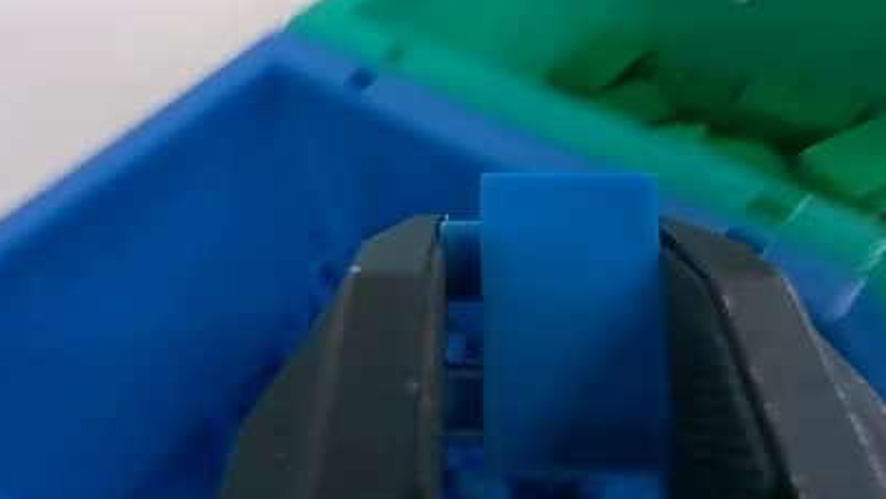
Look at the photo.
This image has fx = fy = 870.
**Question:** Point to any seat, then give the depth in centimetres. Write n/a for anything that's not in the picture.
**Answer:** n/a

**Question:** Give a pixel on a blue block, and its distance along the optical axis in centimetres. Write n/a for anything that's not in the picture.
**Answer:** (x=563, y=322), 9cm

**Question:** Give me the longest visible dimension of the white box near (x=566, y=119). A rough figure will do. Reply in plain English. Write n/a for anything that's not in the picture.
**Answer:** n/a

